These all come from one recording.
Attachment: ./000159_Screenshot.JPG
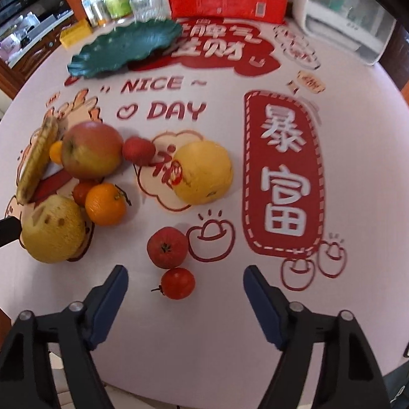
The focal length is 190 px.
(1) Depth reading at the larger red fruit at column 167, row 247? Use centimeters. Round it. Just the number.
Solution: 15
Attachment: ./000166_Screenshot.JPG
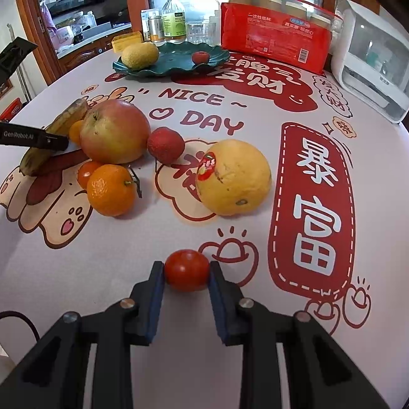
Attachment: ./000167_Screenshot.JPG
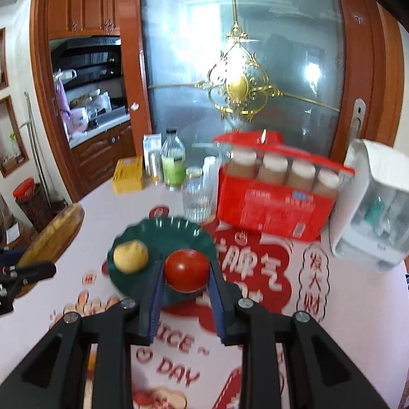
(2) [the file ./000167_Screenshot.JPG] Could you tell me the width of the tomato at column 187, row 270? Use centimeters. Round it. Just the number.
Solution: 3
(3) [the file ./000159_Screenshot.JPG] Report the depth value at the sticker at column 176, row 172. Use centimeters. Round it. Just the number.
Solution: 14
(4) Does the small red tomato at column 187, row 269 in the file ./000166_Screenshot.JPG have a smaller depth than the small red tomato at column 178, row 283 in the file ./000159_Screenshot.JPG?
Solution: Yes
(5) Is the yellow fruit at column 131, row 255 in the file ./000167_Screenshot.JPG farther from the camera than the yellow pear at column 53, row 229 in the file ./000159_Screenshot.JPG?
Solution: Yes
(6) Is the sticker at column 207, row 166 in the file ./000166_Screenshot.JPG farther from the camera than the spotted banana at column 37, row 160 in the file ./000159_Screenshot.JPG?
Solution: No
